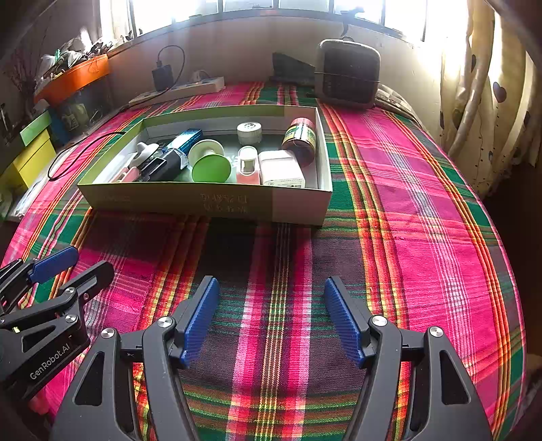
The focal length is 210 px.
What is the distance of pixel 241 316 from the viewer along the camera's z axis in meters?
0.113

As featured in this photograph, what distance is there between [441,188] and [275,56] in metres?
0.474

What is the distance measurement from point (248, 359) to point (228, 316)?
0.028m

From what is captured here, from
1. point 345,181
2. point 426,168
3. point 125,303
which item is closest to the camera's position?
point 125,303

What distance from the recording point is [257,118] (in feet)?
0.744

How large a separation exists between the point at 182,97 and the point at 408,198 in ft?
1.627

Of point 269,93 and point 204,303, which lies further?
point 269,93

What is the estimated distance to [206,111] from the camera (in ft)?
0.735

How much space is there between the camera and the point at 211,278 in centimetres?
11.0

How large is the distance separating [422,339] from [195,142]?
0.263 metres

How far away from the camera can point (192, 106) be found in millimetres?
322

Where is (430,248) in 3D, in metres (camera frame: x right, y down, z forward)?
(0.134, 0.017, 0.136)

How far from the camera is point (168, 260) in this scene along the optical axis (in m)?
0.135

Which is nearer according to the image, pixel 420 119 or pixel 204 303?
pixel 204 303

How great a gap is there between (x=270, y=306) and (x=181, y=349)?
0.210 feet

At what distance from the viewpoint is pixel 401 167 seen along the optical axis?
0.206 metres

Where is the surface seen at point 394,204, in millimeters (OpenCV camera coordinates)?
(114, -21, 166)

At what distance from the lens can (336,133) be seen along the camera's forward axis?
0.246 meters

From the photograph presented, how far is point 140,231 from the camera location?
151 millimetres

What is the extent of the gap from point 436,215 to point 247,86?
1.548ft

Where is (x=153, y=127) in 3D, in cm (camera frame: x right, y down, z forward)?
(-16.7, -14.4, 24.0)

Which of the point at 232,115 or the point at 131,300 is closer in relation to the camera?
the point at 131,300

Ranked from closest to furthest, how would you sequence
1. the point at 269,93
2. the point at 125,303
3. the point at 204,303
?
the point at 204,303 < the point at 125,303 < the point at 269,93
